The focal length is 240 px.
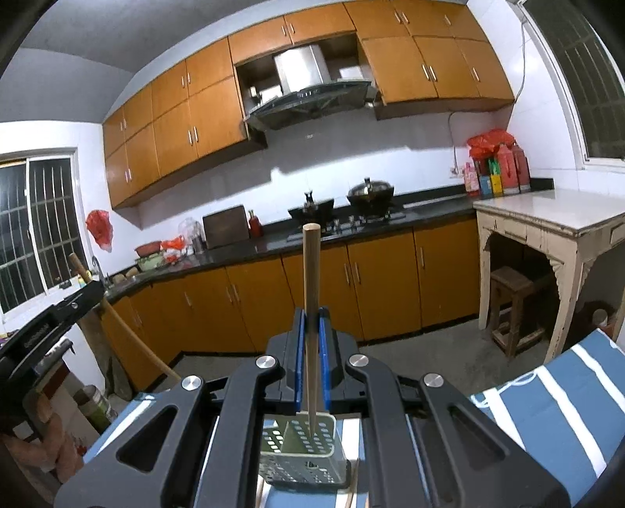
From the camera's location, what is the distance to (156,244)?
194.6 cm

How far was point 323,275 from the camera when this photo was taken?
1383 mm

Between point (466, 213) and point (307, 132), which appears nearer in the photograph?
point (466, 213)

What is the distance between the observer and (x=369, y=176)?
1734mm

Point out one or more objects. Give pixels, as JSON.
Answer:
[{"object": "wooden chopstick", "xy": [311, 281]}, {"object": "striped blue tabletop", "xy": [547, 414]}]

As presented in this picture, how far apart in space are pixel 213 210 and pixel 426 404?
2.186 metres

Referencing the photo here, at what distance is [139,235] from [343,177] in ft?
7.250

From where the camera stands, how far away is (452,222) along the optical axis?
1.181 meters

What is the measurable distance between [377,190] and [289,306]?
89.0 cm

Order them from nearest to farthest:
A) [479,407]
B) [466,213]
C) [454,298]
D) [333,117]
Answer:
[479,407], [466,213], [454,298], [333,117]

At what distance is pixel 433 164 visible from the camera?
1625 millimetres

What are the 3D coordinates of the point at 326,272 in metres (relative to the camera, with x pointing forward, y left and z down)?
(1.375, -0.083, 0.107)

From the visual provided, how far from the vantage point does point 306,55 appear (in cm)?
126.4

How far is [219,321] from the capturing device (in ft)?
5.228

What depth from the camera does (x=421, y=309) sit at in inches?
53.66

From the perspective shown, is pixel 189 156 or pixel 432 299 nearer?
pixel 432 299

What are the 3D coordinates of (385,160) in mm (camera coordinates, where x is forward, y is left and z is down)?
(1684, -559, -707)

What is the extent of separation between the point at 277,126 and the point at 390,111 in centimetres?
85.9
